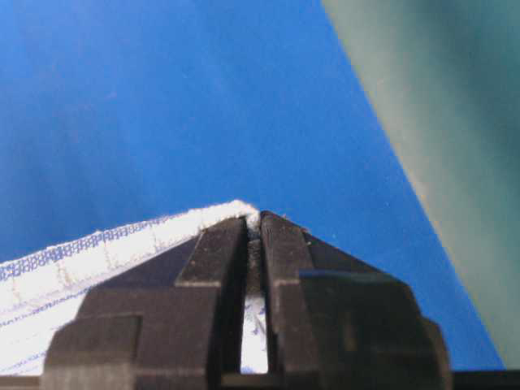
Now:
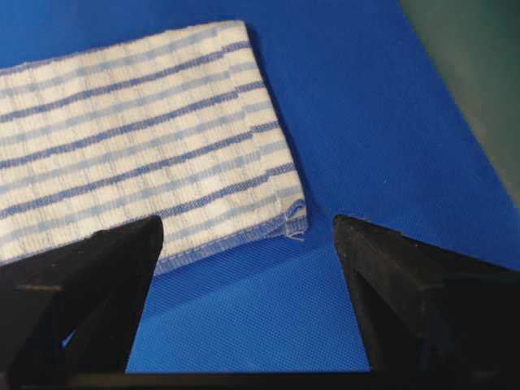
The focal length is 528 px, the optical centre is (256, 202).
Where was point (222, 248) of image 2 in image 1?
hidden
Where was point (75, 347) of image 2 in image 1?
on the gripper
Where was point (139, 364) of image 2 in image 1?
out of view
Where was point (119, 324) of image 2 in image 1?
on the gripper
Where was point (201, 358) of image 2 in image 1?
out of view
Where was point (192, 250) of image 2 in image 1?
hidden
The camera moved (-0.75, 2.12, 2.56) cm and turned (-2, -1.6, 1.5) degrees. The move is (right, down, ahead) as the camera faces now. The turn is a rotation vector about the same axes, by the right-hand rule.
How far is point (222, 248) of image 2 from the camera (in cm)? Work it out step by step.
Same point in image 1: hidden, so can't triangulate
Depth ≈ 27.0 cm
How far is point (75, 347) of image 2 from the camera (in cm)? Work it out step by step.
Same point in image 1: it moves with the camera, so can't triangulate
Depth ≈ 11.7 cm
